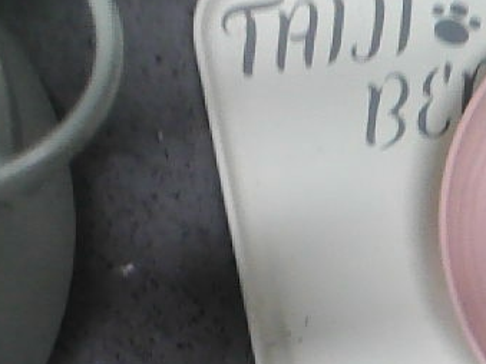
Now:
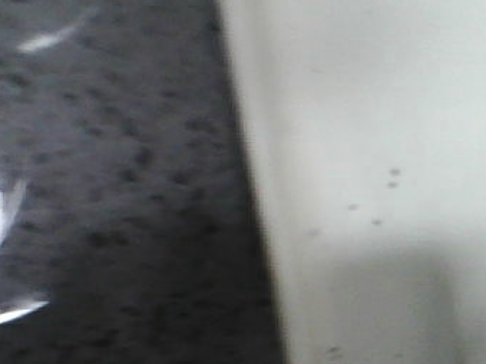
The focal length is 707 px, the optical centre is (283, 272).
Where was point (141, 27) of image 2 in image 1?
[207, 261]
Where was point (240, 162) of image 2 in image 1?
[244, 313]
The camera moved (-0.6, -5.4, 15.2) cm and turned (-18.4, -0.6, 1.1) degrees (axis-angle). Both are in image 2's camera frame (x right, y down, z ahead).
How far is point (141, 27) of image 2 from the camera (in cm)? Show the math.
Same point in image 1: (207, 261)
Lens distortion: small
Without the rotation = (207, 261) rotated by (18.4, 0.6, -1.1) degrees = (208, 26)
Disparity in x = 208 - 141 = 67 px
Pixels from centre = 208 - 283 = -75 px
Depth = (focal length * move right - pixels from centre * move ahead) / disparity = (707 * (-0.6) - (-75) * 15.2) / 67 = (-424.2 - (-1140)) / 67 = 715.8 / 67 = 10.7 cm
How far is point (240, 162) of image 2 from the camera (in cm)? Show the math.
Same point in image 1: (244, 313)
Lens distortion: small
Without the rotation = (244, 313) rotated by (18.4, 0.6, -1.1) degrees = (249, 82)
Disparity in y = 82 - 162 = -80 px
Pixels from centre = 82 - 272 = -190 px
Depth = (focal length * move down - pixels from centre * move ahead) / disparity = (707 * (-5.4) - (-190) * 15.2) / (-80) = (-3817.8 - (-2888)) / (-80) = -929.8 / (-80) = 11.6 cm
